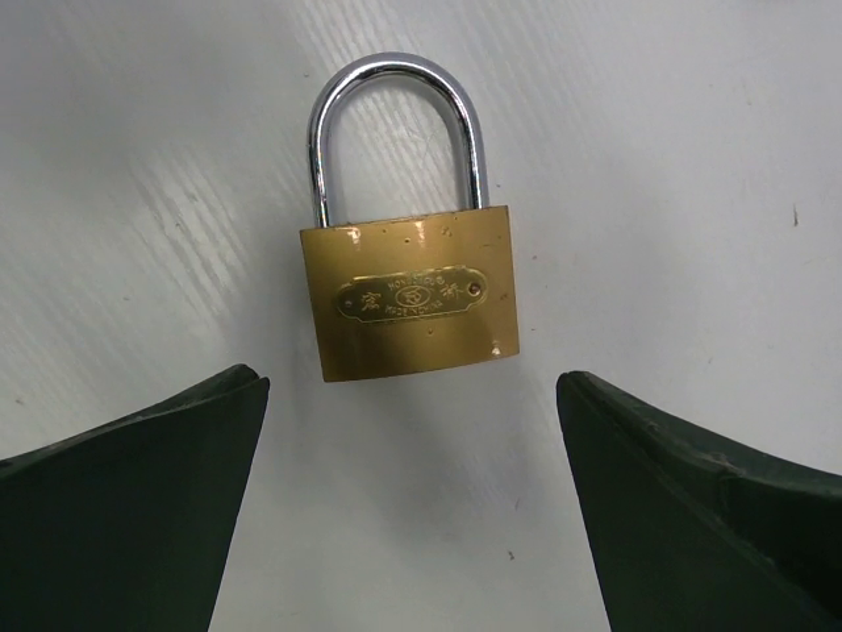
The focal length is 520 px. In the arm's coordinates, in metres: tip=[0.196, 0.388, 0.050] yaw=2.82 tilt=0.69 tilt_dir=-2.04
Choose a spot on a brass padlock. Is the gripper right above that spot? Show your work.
Brass padlock: pixel (413, 292)
Spot straight below the gripper: (403, 359)
Offset right in the picture ≈ 0.003 m
Offset up in the picture ≈ 0.021 m
Picture right, in the arm's axes = (cos(yaw), sin(yaw)) = (cos(2.82), sin(2.82)) = (-0.949, 0.316)
Picture up, in the arm's axes = (-sin(yaw), cos(yaw)) = (-0.316, -0.949)
Move = offset right × picture right + offset up × picture up = 0.003 × (-0.949, 0.316) + 0.021 × (-0.316, -0.949) = (-0.009, -0.019) m
New position = tip + move = (0.196, 0.388) + (-0.009, -0.019) = (0.187, 0.369) m
Length of the move = √((-0.009)² + (-0.019)²) = 0.021 m
Lined up (within 0.02 m)? 0.021 ≥ 0.02, so no
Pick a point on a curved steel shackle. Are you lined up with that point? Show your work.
Curved steel shackle: pixel (382, 65)
Spot straight below the gripper: (403, 359)
Offset right in the picture ≈ -0.006 m
Offset up in the picture ≈ 0.092 m
Picture right, in the arm's axes = (cos(yaw), sin(yaw)) = (cos(2.82), sin(2.82)) = (-0.949, 0.316)
Picture up, in the arm's axes = (-sin(yaw), cos(yaw)) = (-0.316, -0.949)
Move = offset right × picture right + offset up × picture up = -0.006 × (-0.949, 0.316) + 0.092 × (-0.316, -0.949) = (-0.023, -0.089) m
New position = tip + move = (0.196, 0.388) + (-0.023, -0.089) = (0.173, 0.299) m
Length of the move = √((-0.023)² + (-0.089)²) = 0.092 m
Lined up (within 0.02 m)? 0.092 ≥ 0.02, so no
